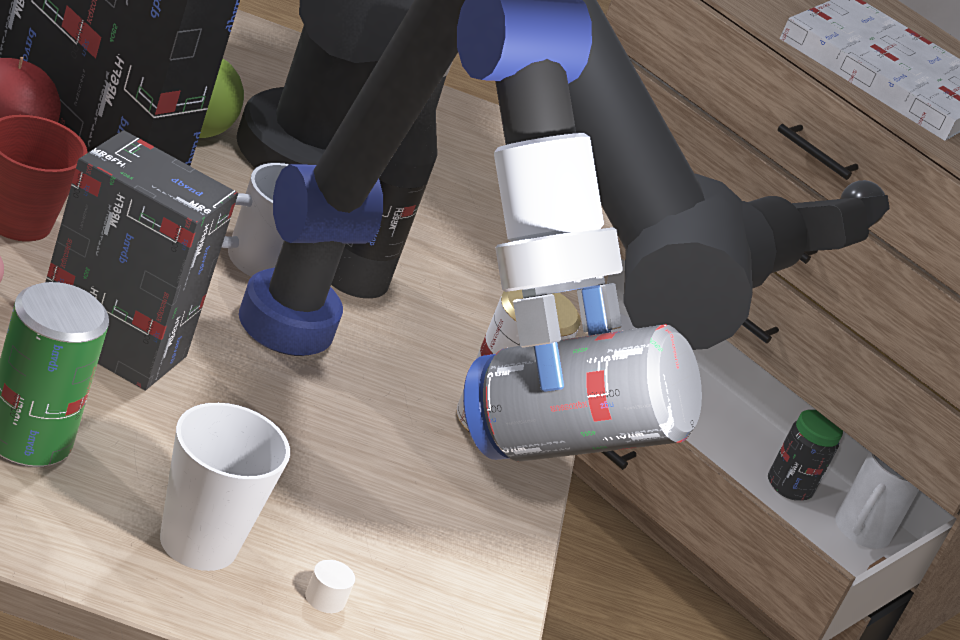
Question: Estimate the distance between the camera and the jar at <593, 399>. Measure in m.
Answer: ~1.47 m.

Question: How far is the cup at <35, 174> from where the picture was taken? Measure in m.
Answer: ~1.81 m.

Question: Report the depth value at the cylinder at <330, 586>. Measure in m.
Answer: ~1.61 m.

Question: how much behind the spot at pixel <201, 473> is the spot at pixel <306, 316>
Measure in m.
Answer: ~0.29 m.

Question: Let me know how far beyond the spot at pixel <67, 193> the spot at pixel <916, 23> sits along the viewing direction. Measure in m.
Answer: ~1.11 m.

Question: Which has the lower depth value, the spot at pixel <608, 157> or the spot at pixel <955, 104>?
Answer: The spot at pixel <608, 157>.

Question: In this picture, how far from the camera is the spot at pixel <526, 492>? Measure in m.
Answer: ~1.81 m.

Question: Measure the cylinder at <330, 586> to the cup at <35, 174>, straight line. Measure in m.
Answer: ~0.44 m.

